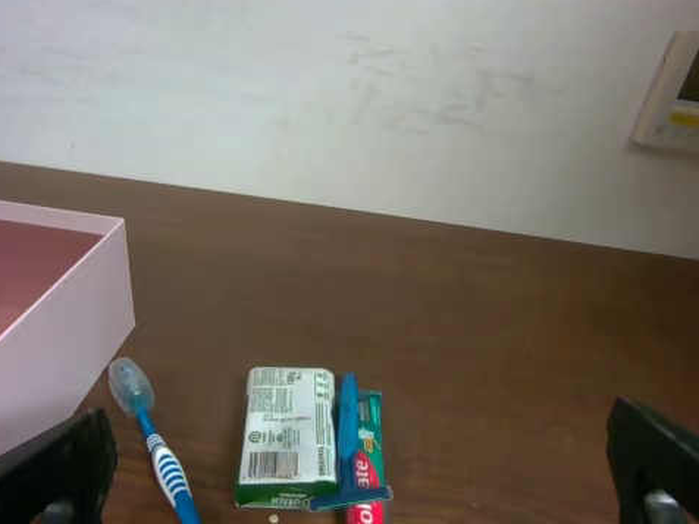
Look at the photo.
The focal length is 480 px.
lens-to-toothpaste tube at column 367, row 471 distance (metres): 0.254
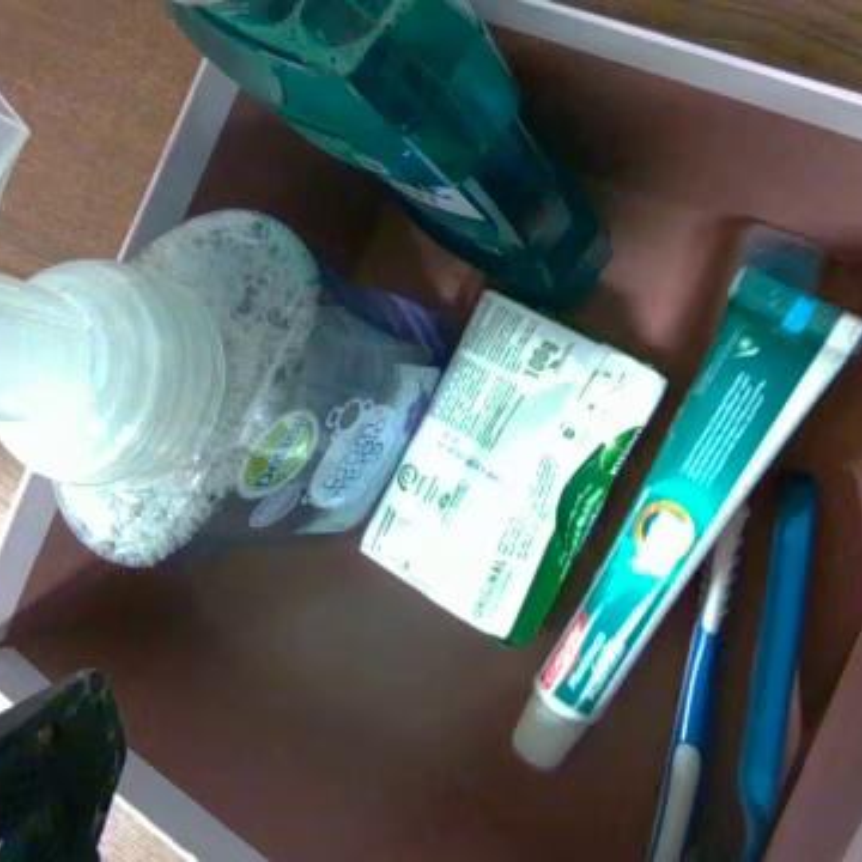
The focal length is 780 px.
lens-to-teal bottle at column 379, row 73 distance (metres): 0.118
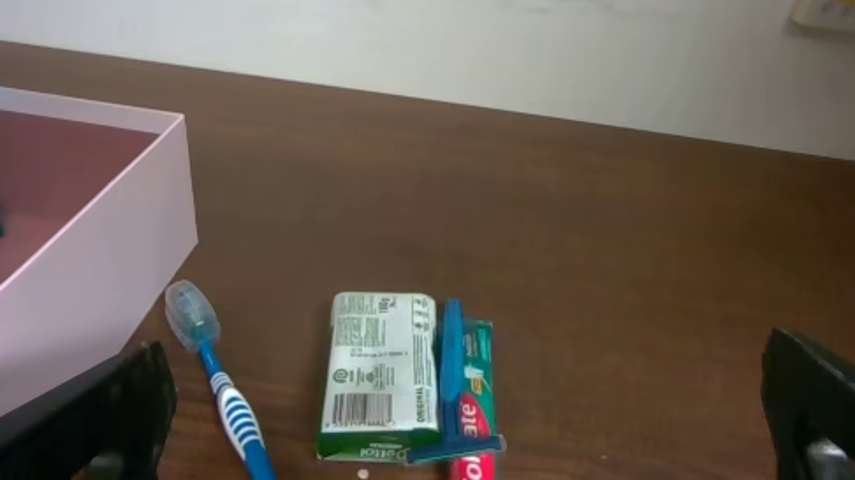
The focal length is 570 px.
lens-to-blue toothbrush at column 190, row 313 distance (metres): 0.290
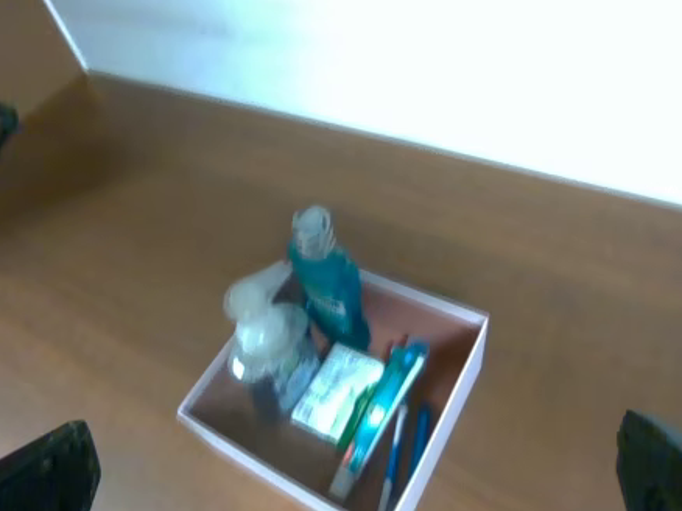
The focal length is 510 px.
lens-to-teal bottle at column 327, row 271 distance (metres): 0.427
